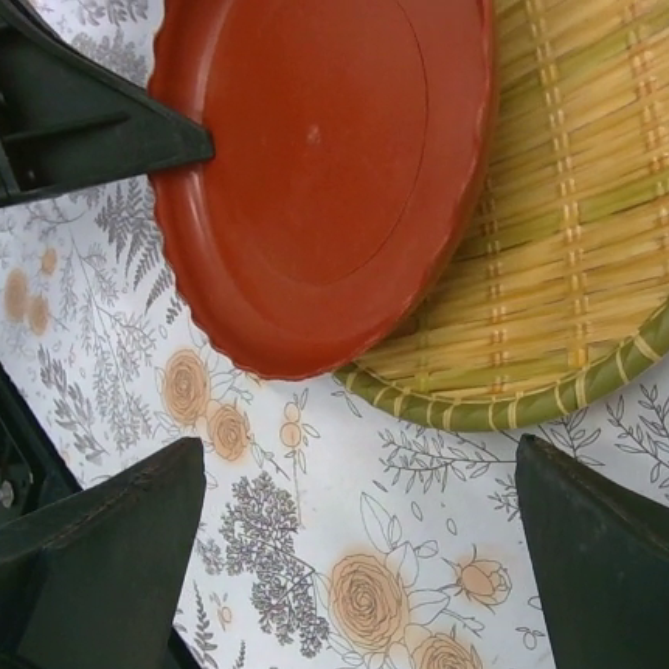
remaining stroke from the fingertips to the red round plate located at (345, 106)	129 millimeters
